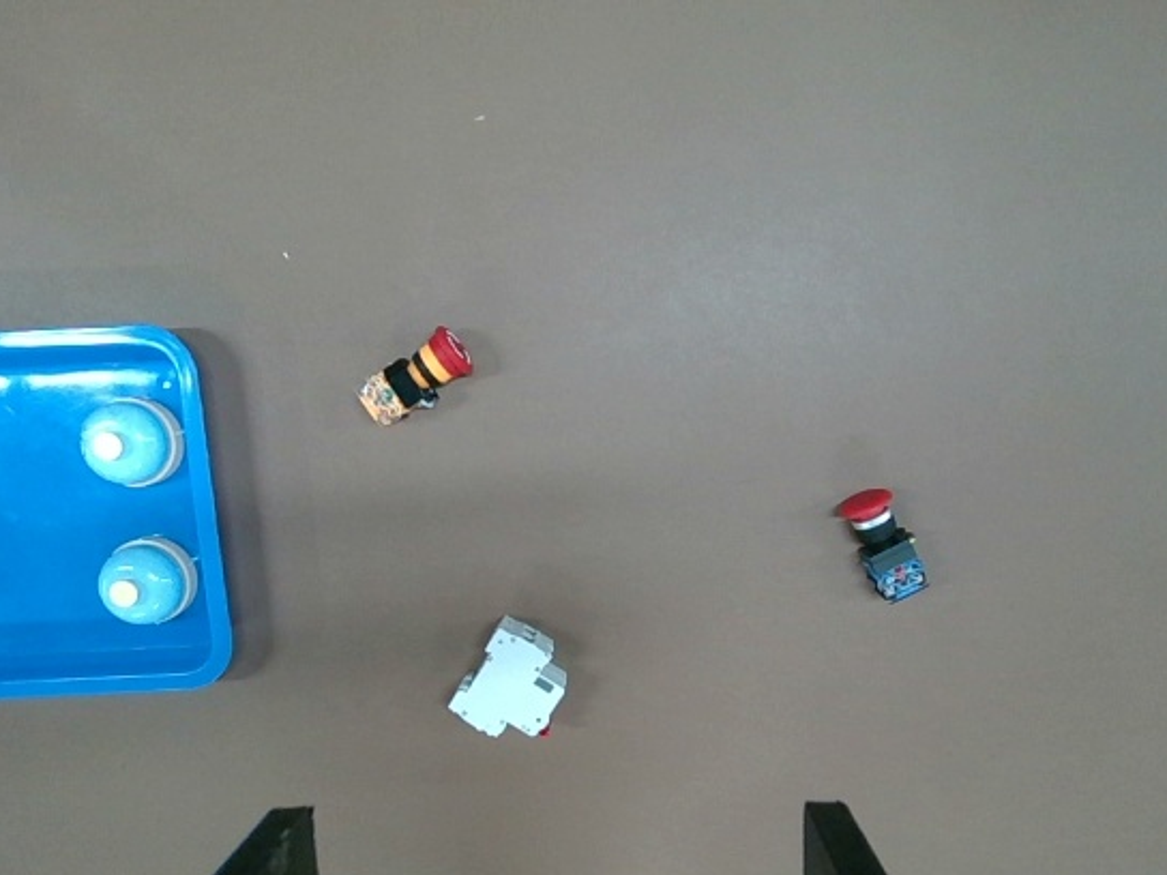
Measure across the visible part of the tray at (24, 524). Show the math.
Actual size: about 26.2 cm
Opposite edges: (60, 332), (78, 694)
Apparent size = sqrt((78 - 60)^2 + (694 - 332)^2) = 362 px
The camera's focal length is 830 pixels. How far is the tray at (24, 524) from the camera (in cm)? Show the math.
Depth = focal length * actual size / apparent size = 830 * 26.2 / 362 = 60.1 cm
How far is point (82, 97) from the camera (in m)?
0.568
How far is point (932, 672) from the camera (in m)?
0.638
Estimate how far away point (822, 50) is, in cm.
56.1
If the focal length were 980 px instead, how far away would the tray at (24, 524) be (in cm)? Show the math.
Depth = focal length * actual size / apparent size = 980 * 26.2 / 362 = 70.9 cm
